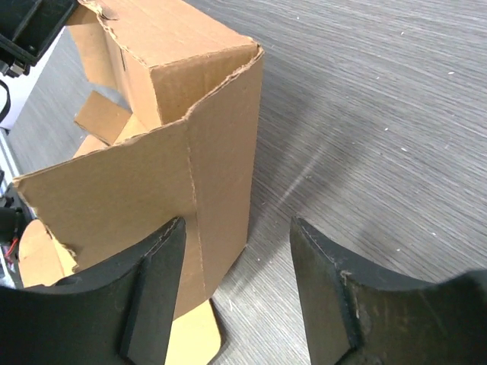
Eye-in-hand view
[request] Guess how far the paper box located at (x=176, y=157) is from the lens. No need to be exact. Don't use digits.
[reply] Five inches.
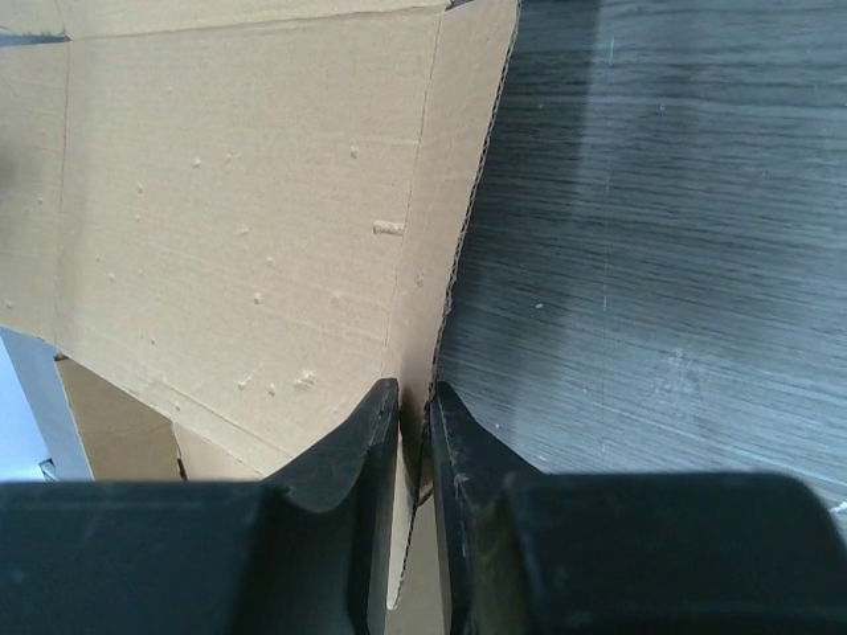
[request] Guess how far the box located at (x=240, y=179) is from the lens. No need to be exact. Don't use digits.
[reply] Eight inches.
